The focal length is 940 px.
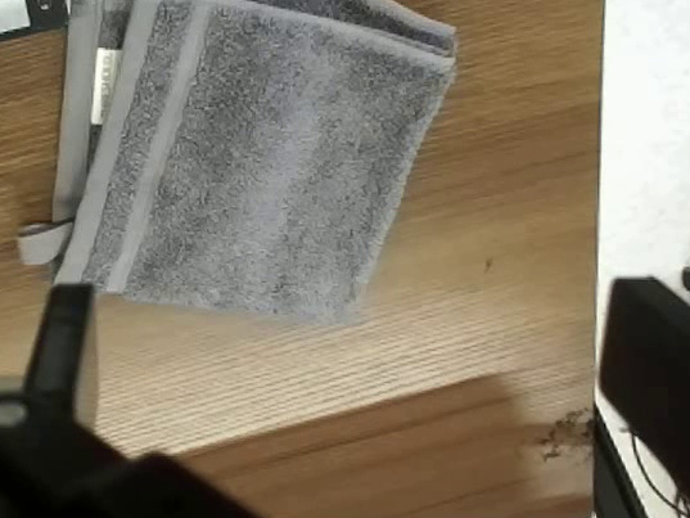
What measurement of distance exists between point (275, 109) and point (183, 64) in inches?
1.94

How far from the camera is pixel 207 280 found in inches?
18.90

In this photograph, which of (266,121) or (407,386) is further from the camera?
(407,386)

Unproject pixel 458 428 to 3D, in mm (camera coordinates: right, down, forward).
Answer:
(70, 108, 629)

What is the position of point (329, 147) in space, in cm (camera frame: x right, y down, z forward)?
(-0.8, -5.5, 46.5)

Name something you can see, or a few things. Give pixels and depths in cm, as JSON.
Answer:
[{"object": "white label", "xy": [104, 86], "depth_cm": 44.0}]

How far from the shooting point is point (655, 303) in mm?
156

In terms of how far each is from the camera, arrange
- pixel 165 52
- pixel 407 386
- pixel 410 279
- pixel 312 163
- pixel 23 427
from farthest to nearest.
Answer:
pixel 407 386 > pixel 410 279 > pixel 312 163 > pixel 165 52 > pixel 23 427

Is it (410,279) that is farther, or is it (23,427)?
(410,279)

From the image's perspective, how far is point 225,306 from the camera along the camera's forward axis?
49.1cm

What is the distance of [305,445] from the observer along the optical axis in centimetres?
60.2

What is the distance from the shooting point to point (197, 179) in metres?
0.45

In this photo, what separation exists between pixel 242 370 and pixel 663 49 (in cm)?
93.6

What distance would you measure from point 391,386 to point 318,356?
0.06 meters

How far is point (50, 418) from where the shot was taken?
0.11 meters

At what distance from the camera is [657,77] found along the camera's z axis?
1.31 m

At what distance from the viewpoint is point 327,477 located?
62.1 cm

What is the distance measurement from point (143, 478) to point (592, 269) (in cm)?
52.2
